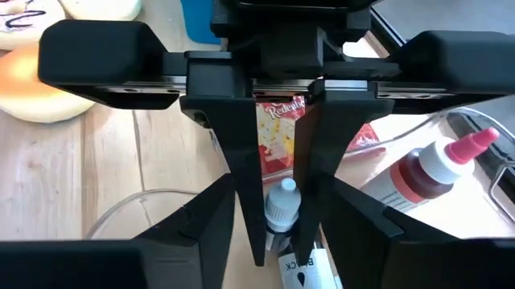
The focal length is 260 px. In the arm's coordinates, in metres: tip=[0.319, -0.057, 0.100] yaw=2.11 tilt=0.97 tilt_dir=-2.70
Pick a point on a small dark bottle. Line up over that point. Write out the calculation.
Small dark bottle: pixel (281, 210)
Going straight down, the gripper lands at: (280, 187)
Offset right in the image ≈ 0.001 m
Offset up in the image ≈ -0.009 m
Image right, in the arm's axes = (cos(yaw), sin(yaw)) = (cos(2.11), sin(2.11)) = (-0.513, 0.858)
Image up, in the arm's axes = (-sin(yaw), cos(yaw)) = (-0.858, -0.513)
Move = offset right × image right + offset up × image up = 0.001 × (-0.513, 0.858) + (-0.009) × (-0.858, -0.513) = (0.007, 0.005) m
Goal = tip + move = (0.319, -0.057) + (0.007, 0.005) = (0.326, -0.052) m
Distance to move = √(0.007² + 0.005²) = 0.009 m
Lined up already (within 0.02 m)? 0.009 < 0.02, so yes
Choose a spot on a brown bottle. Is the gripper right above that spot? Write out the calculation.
Brown bottle: pixel (418, 173)
Going straight down, the gripper lands at: (280, 187)
Offset right in the image ≈ 0.099 m
Offset up in the image ≈ 0.032 m
Image right, in the arm's axes = (cos(yaw), sin(yaw)) = (cos(2.11), sin(2.11)) = (-0.513, 0.858)
Image up, in the arm's axes = (-sin(yaw), cos(yaw)) = (-0.858, -0.513)
Move = offset right × image right + offset up × image up = 0.099 × (-0.513, 0.858) + 0.032 × (-0.858, -0.513) = (-0.078, 0.069) m
Goal = tip + move = (0.319, -0.057) + (-0.078, 0.069) = (0.241, 0.012) m
Distance to move = √((-0.078)² + 0.069²) = 0.104 m
Lined up (within 0.02 m)? 0.104 ≥ 0.02, so no
